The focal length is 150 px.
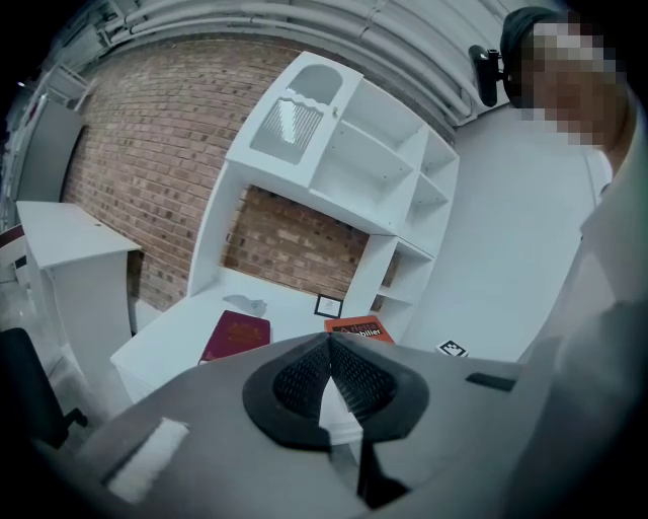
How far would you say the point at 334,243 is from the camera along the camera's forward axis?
0.873 meters

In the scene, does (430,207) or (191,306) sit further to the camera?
(430,207)

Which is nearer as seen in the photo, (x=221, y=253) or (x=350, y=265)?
(x=221, y=253)

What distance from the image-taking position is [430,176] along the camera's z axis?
0.830 m

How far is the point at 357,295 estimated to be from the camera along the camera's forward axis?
29.51 inches

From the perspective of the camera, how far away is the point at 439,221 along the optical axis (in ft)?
2.341

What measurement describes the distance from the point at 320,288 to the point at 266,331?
494 millimetres

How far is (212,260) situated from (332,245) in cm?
61.3

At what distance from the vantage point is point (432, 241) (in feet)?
2.378

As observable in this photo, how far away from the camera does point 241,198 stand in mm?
709

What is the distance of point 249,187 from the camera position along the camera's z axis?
70.9 cm

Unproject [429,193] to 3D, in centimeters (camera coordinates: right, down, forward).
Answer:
(54.9, -34.3, 69.7)

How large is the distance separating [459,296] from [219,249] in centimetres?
135.4

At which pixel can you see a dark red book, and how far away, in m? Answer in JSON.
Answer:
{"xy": [235, 335], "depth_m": 0.355}

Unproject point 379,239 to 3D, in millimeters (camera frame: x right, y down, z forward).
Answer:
(257, -86, 734)

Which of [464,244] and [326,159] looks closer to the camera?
[326,159]

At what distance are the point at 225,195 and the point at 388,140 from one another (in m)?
0.935

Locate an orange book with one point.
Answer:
(360, 330)

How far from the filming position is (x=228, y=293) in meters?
0.611
